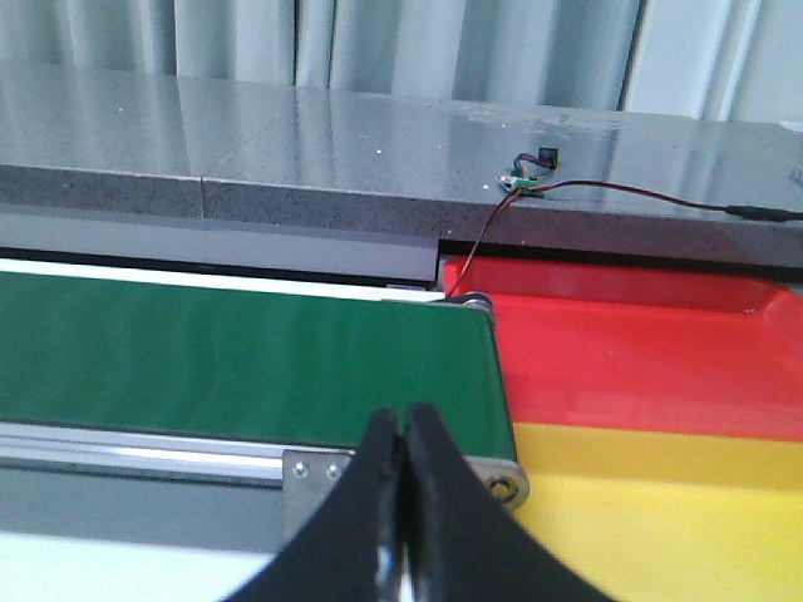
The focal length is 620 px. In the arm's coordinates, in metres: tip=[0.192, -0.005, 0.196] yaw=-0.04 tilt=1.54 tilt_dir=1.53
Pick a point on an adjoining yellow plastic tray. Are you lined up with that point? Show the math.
Adjoining yellow plastic tray: pixel (656, 514)
Spot straight below the gripper: below the image
Gap right in the image: about 0.149 m
Gap up in the image: about 0.182 m
Image right, in the arm's axes = (cos(yaw), sin(yaw)) = (cos(-0.04), sin(-0.04)) = (0.999, -0.040)
Image up, in the arm's axes = (-sin(yaw), cos(yaw)) = (0.040, 0.999)
Move = gap right * image right + gap up * image up = 0.149 * (0.999, -0.040) + 0.182 * (0.040, 0.999) = (0.156, 0.176) m
Target = tip + move = (0.192, -0.005) + (0.156, 0.176) = (0.348, 0.171) m
Length of the move = sqrt(0.156^2 + 0.176^2) = 0.235 m
Lined up (within 0.02 m)? 0.235 >= 0.02, so no
